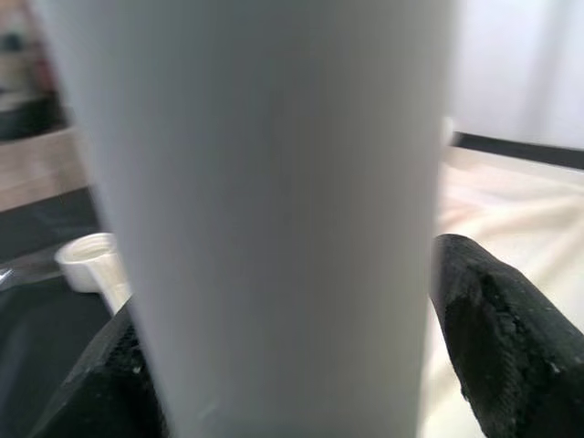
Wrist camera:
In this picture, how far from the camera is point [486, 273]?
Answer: 7.2 cm.
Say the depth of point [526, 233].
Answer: 37.0 cm.
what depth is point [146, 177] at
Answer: 5.2 cm.
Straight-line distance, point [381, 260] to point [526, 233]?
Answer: 37.5 cm.
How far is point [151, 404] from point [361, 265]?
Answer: 4.4 cm.
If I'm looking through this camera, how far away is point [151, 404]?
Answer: 6.4 cm.
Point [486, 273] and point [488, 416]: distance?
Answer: 2.6 cm.
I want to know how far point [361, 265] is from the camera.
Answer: 6.2 cm.
